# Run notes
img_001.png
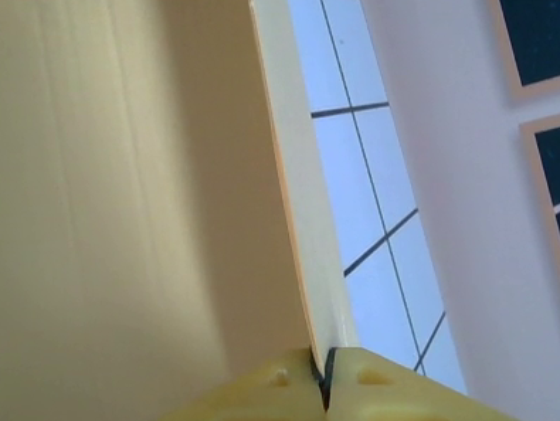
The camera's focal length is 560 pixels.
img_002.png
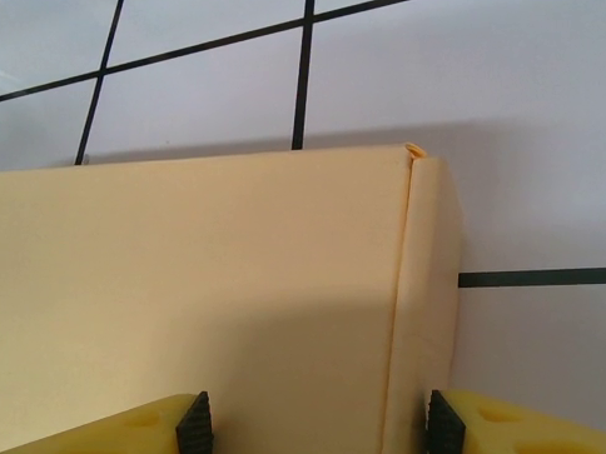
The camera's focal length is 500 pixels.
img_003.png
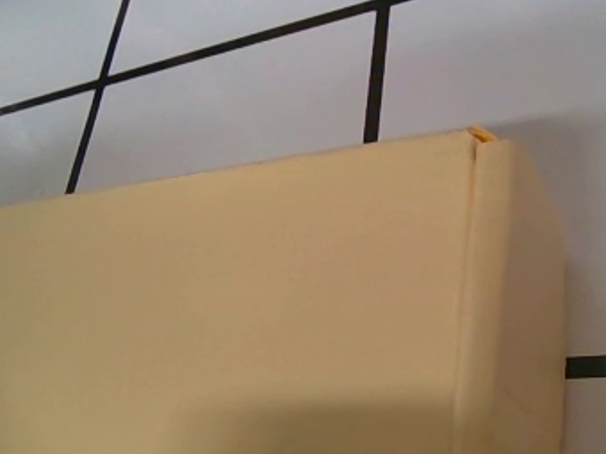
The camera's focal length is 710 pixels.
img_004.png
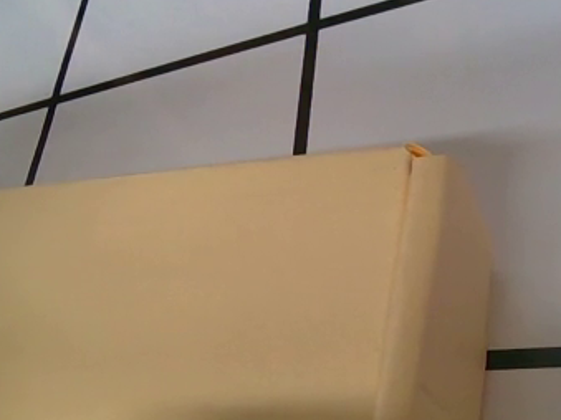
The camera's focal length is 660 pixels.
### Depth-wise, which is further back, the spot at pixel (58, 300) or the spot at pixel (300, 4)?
the spot at pixel (300, 4)

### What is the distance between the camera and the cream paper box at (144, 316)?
4.3 in

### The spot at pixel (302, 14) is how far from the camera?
7.7 in

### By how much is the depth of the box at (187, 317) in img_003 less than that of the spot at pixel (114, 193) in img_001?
1.1 in

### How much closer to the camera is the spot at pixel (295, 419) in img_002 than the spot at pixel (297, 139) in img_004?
3.3 in

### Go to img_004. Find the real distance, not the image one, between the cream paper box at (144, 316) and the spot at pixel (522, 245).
3.0 in

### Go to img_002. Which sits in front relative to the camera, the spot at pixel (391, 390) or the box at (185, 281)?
the spot at pixel (391, 390)

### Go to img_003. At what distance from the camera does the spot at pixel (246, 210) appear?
4.6 in

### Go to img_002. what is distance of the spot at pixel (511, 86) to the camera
5.6 in

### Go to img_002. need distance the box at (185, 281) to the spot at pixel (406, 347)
2.0 in

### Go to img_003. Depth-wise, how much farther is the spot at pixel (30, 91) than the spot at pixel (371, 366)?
6.4 in

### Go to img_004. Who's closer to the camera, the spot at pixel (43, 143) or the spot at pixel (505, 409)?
the spot at pixel (505, 409)

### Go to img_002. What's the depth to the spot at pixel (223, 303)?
4.1 in

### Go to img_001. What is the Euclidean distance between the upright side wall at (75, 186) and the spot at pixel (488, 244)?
17.9 in

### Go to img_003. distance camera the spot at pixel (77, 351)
4.8 in

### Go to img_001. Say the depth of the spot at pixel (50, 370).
5.7 in

